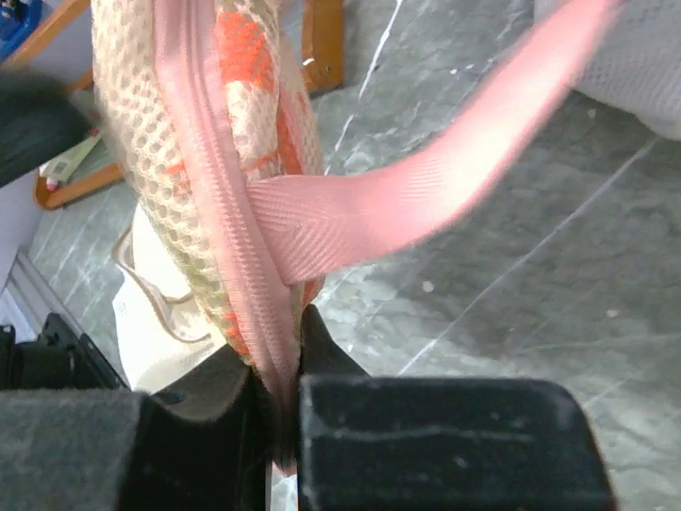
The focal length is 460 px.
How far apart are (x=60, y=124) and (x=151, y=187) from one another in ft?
0.068

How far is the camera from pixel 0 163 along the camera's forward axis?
84mm

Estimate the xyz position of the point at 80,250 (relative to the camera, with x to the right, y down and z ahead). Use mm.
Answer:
(-338, -6, 575)

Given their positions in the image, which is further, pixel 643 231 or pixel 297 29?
pixel 297 29

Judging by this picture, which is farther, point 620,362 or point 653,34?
point 620,362

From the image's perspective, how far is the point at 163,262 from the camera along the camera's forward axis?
1.336 feet

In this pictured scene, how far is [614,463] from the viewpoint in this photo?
0.727 feet

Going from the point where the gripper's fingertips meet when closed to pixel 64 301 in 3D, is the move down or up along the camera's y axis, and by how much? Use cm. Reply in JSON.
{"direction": "down", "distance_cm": 4.2}

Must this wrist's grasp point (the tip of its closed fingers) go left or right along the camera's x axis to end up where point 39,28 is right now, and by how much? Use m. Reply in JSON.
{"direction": "left", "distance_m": 0.235}

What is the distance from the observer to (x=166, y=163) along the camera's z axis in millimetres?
86

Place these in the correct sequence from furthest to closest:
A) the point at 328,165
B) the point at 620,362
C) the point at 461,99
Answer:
the point at 328,165 → the point at 461,99 → the point at 620,362

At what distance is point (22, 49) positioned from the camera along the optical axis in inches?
14.83

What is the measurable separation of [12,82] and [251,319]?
5.9 centimetres

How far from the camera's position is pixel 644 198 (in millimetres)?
237

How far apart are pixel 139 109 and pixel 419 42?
29.5cm

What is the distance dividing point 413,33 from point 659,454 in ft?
0.964

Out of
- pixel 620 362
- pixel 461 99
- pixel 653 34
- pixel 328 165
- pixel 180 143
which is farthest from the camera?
pixel 328 165

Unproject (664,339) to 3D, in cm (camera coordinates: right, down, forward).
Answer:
(14.9, 3.8, 22.1)

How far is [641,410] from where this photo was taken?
22.1 centimetres

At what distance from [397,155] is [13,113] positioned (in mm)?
269

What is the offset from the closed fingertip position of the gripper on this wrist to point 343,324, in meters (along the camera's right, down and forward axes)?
(0.018, 0.030, 0.174)

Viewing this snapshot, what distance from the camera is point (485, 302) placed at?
0.887ft

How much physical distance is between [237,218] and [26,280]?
2.377ft

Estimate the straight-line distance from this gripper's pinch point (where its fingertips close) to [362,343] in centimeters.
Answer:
17.0

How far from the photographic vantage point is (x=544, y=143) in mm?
270

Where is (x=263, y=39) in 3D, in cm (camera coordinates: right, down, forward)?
(-1.8, -4.9, 10.3)

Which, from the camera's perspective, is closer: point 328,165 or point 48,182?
point 328,165
